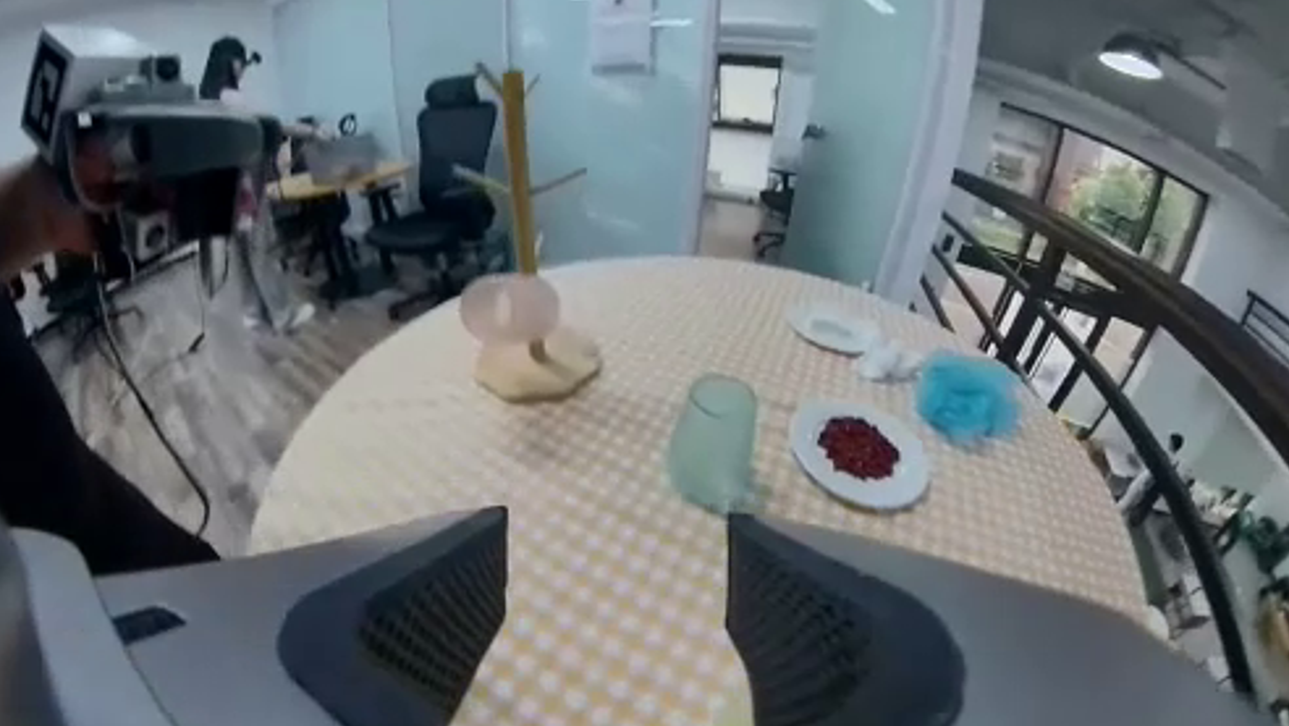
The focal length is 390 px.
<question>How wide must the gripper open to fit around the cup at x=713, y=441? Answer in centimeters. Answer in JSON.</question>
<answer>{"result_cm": 6.7}</answer>
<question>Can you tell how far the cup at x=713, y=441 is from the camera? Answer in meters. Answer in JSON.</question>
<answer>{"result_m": 0.301}</answer>
